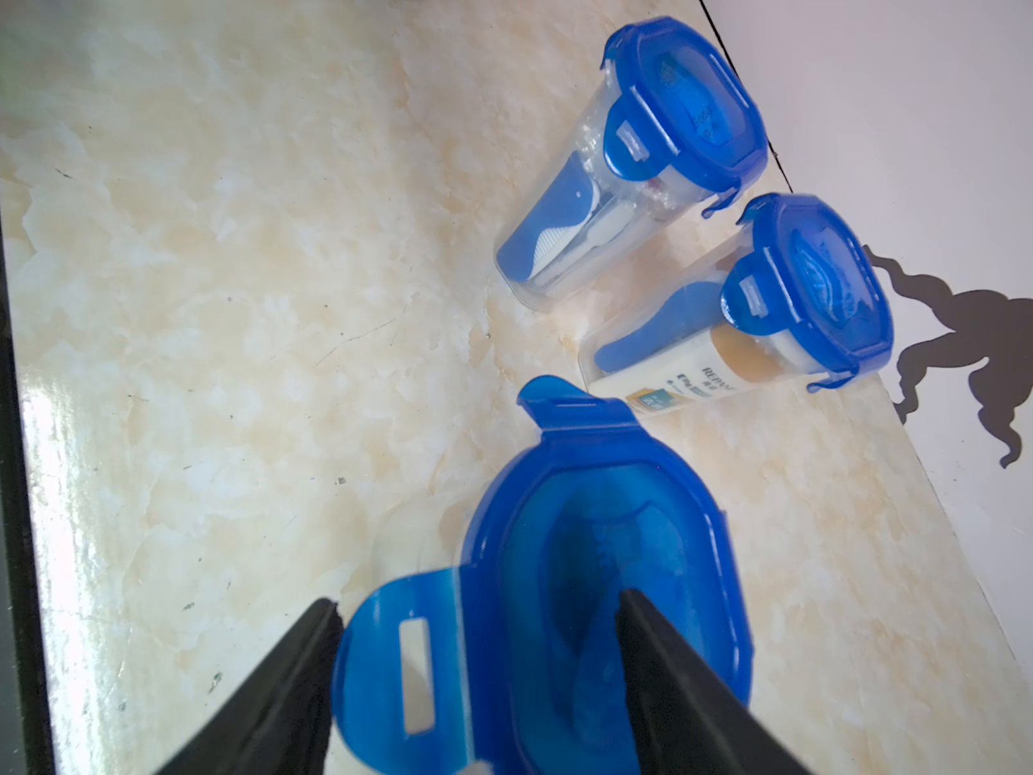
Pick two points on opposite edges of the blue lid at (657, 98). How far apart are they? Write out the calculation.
Real size ≈ 8.7 cm
Edges: (614, 33), (728, 204)
Size in pixels = √((728 − 614)² + (204 − 33)²) = 206 px
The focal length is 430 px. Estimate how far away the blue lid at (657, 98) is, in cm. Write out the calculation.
Distance = focal length × real size / size in pixels = 430 × 8.7 / 206 = 18.2 cm
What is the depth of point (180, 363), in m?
0.212
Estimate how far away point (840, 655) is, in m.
0.337
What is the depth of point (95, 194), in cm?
21.8
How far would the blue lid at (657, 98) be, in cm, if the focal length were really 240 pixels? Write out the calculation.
Distance = focal length × real size / size in pixels = 240 × 8.7 / 206 = 10.1 cm
